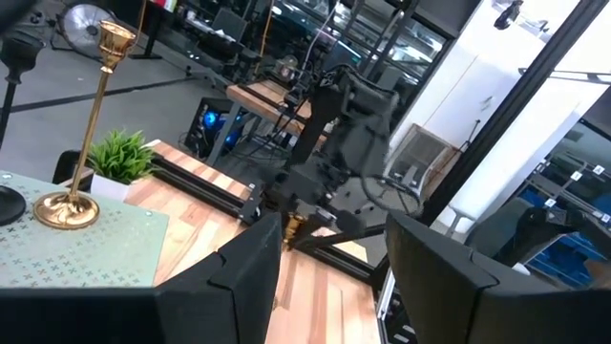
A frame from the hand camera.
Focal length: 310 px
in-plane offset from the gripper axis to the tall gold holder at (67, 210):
30.6 cm to the left, 11.4 cm down
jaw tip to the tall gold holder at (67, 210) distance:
40.5 cm
